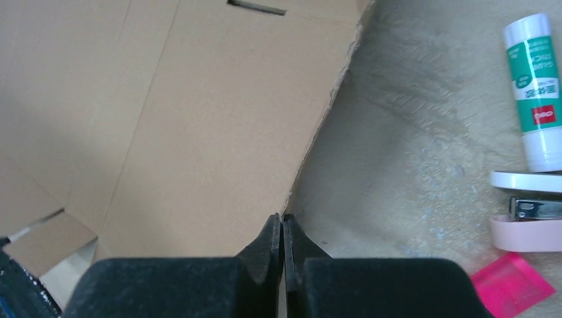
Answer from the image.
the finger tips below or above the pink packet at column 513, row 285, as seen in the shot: above
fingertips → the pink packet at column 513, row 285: 13 cm
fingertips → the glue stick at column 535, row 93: 15 cm
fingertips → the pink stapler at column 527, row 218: 13 cm
